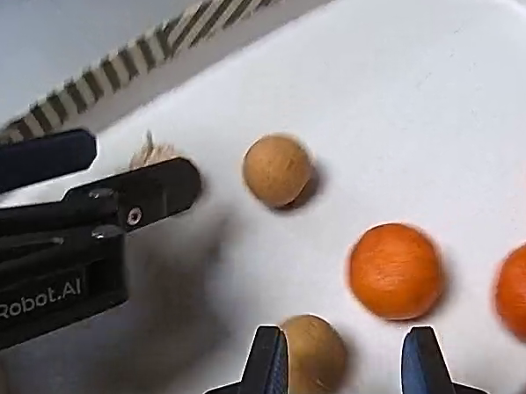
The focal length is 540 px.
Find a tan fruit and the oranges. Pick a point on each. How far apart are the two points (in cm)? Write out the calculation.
Tan fruit: pixel (316, 355), depth ≈ 15.4 cm
Oranges: pixel (395, 272), depth ≈ 16.2 cm
Offset across the image ≈ 3.3 cm
Depth offset = 16.2 - 15.4 = 0.8 cm
Total distance = sqrt(offset across the image^2 + depth offset^2) = sqrt(3.3^2 + 0.8^2) = 3.4 cm
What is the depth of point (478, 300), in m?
0.175
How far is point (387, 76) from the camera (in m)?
0.253
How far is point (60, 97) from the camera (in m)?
0.227
